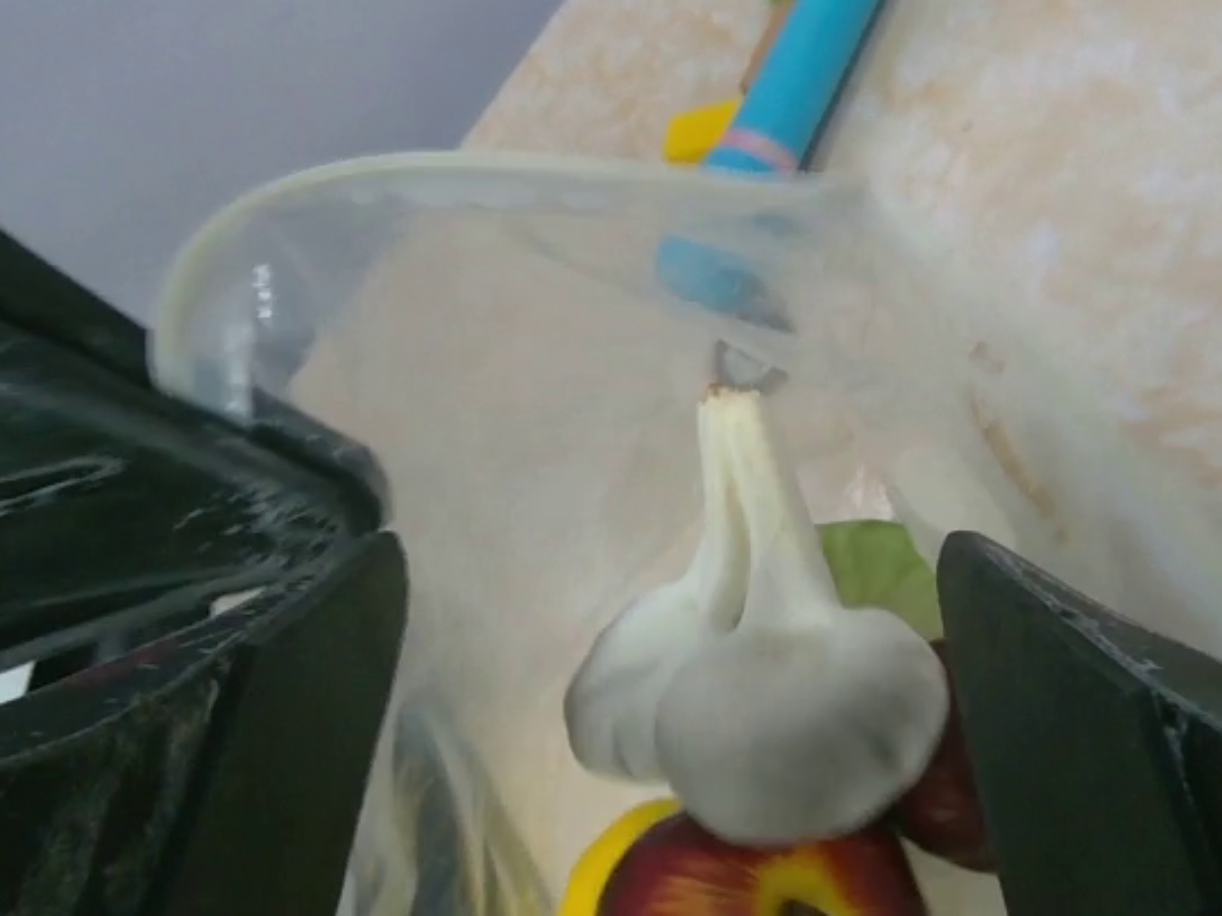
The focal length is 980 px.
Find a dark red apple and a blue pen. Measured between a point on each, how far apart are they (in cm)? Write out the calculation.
Dark red apple: at (706, 896), depth ≈ 23.0 cm
Blue pen: at (778, 121), depth ≈ 40.9 cm
Offset in the image plane ≈ 23.8 cm
Depth offset = 40.9 - 23.0 = 17.9 cm
Total distance = √(offset in the image plane² + depth offset²) = √(23.8² + 17.9²) = 29.8 cm
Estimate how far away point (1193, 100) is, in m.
0.339
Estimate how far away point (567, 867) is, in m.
0.381
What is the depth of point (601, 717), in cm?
22.1
